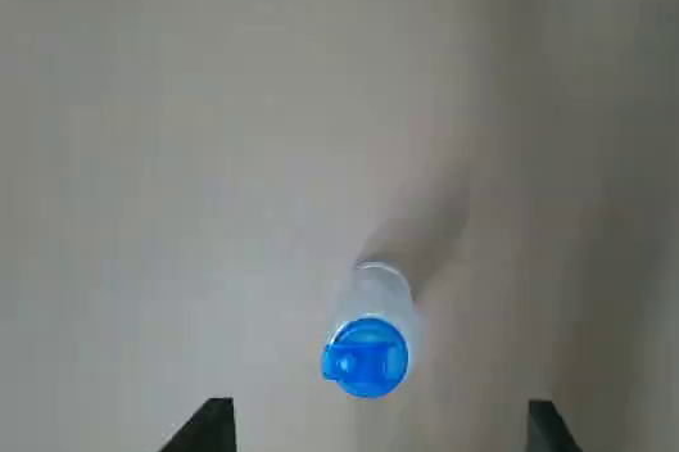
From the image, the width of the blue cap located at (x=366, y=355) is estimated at 6.2 cm.
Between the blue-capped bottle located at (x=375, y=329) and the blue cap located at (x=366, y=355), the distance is 2.2 cm.
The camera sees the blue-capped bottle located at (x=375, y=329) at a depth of 40.0 cm.
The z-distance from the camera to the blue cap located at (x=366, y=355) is 38.8 cm.
